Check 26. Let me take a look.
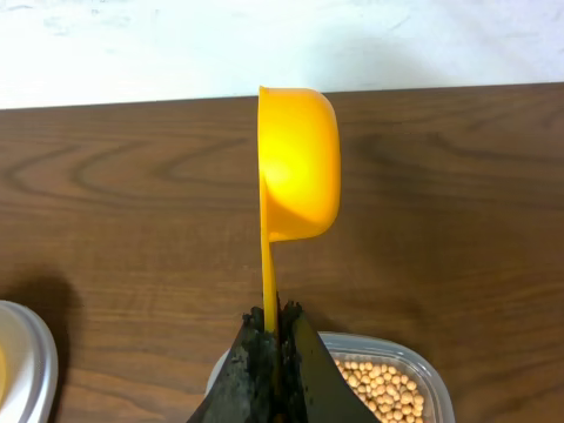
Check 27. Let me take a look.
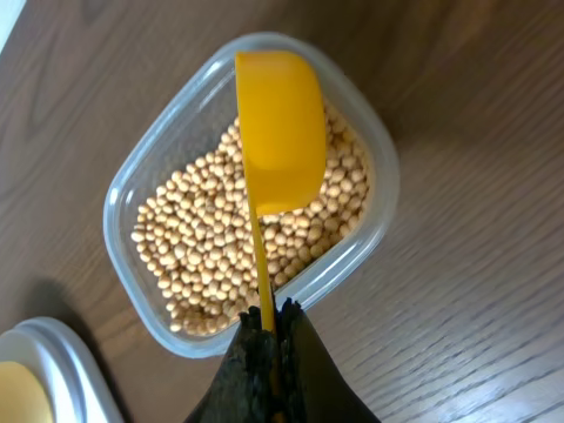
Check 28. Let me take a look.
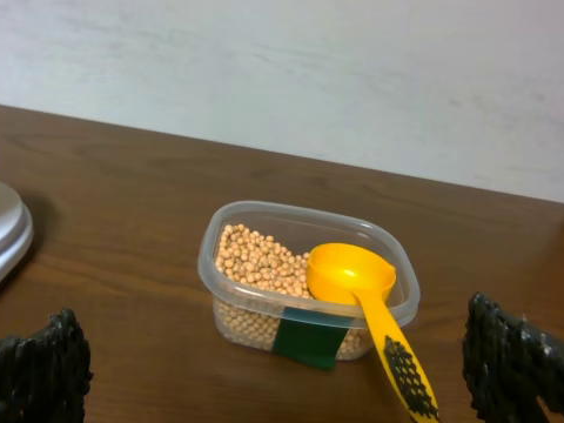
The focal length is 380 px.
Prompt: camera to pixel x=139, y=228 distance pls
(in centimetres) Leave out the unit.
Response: 38.3

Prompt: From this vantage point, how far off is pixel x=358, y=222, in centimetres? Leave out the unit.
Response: 33.4

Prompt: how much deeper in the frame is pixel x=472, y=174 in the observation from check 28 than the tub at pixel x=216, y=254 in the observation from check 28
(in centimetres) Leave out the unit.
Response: 38.7

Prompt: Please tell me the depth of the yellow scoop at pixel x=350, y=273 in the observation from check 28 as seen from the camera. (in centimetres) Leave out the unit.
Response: 29.9

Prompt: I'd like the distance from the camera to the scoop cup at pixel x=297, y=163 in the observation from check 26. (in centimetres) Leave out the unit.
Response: 10.5

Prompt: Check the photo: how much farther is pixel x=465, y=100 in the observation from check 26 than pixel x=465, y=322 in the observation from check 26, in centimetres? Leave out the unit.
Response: 11.1

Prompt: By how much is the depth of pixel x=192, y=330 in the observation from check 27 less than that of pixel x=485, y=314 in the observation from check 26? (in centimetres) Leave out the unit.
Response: 13.7

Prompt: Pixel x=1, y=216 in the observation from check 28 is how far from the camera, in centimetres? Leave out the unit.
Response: 29.8

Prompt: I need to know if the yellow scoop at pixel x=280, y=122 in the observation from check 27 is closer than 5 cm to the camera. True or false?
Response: false

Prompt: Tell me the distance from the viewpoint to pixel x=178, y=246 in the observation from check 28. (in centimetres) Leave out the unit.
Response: 37.2

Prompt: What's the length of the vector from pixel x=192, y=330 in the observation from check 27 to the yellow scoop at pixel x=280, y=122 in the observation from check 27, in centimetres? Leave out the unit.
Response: 12.8

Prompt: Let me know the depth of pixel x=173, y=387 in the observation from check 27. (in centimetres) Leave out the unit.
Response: 29.7

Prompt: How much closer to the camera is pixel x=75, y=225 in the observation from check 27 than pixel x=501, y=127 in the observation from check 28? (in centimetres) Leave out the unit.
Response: 27.1

